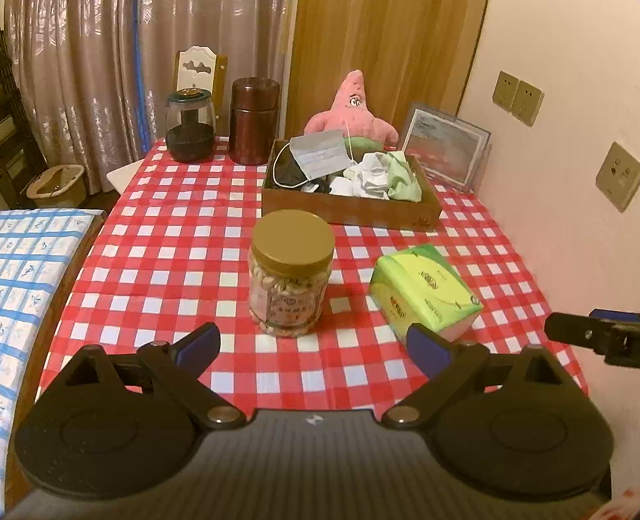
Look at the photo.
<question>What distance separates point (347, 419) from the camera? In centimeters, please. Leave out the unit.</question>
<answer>6.0</answer>
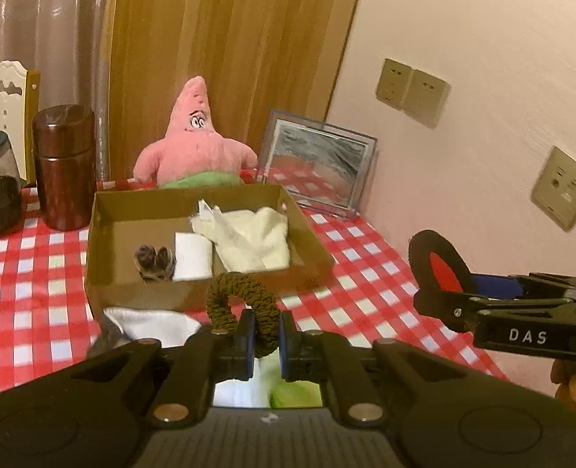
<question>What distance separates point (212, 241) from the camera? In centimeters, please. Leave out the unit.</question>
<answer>50.6</answer>
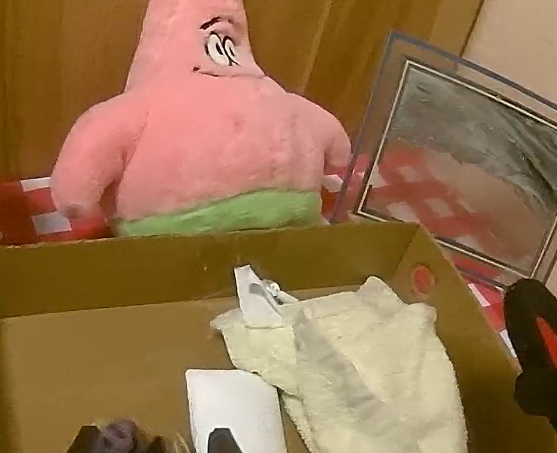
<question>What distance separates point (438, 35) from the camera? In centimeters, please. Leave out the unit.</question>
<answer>56.4</answer>
